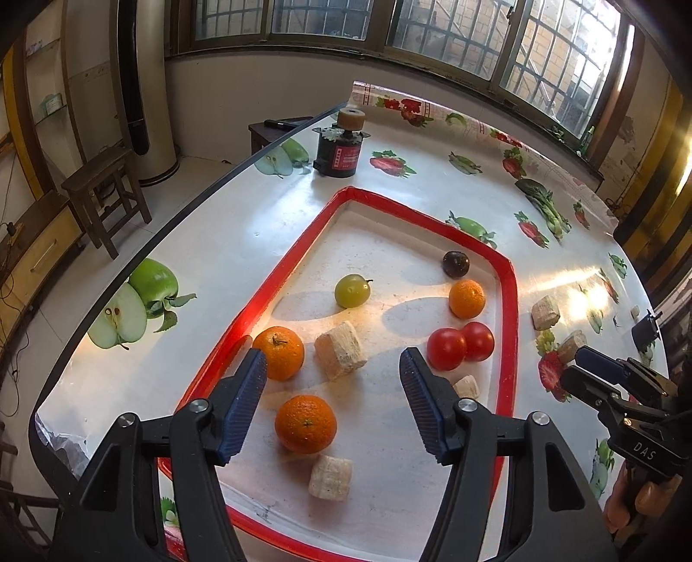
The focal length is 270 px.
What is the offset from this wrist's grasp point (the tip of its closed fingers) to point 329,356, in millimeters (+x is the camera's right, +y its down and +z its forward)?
(-2, 13, 39)

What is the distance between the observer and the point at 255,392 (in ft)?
0.319

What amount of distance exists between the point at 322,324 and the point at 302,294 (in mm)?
31

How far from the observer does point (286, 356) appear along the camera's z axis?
0.518ft

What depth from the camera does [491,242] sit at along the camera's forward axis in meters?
0.307

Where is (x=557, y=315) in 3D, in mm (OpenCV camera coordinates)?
(248, 35, 214)

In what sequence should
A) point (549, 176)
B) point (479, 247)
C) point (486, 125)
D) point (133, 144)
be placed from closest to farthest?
1. point (479, 247)
2. point (486, 125)
3. point (549, 176)
4. point (133, 144)

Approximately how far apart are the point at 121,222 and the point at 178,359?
1462mm

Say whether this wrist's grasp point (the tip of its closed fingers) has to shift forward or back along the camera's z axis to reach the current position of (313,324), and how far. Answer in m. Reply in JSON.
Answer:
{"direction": "forward", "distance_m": 0.072}

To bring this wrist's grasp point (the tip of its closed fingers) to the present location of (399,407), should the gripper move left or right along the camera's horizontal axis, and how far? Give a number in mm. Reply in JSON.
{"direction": "right", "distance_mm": 48}

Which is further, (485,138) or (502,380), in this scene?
(485,138)

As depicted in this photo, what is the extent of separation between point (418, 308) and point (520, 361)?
0.409ft

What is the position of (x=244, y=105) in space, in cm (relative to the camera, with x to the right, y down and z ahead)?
(-53.8, -108.7, 129.4)

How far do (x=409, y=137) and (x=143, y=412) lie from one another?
60.8cm

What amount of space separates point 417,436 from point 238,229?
23.9 centimetres

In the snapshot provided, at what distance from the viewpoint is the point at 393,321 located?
0.701 ft

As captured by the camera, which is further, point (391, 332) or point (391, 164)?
point (391, 164)

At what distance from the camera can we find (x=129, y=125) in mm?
1079

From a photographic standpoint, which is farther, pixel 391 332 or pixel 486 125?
pixel 486 125

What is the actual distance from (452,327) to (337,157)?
0.243 metres

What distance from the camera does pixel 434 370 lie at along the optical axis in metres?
0.191

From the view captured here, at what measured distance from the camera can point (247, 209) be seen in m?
0.262

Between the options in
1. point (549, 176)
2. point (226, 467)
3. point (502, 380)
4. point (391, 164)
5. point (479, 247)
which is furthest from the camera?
point (549, 176)

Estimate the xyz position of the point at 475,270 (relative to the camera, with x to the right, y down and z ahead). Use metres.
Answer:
(0.157, -0.014, 0.264)

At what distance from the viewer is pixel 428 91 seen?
3.163 ft

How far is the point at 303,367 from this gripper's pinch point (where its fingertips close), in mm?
59

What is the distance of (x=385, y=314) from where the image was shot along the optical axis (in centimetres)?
21.7
